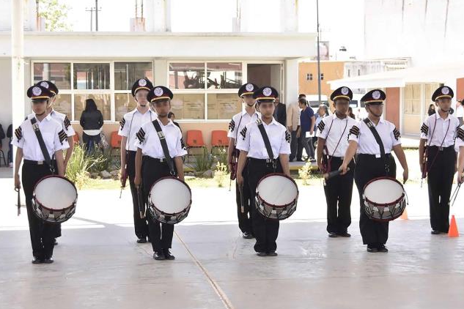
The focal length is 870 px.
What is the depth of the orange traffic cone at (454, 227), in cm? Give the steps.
Opposite edges: (453, 214), (453, 237)
Real size ~ 29.0 cm
Size in the image = 237 - 214 = 23 px
Depth = focal length * real size / size in the image = 870 * 29.0 / 23 = 1097.0 cm
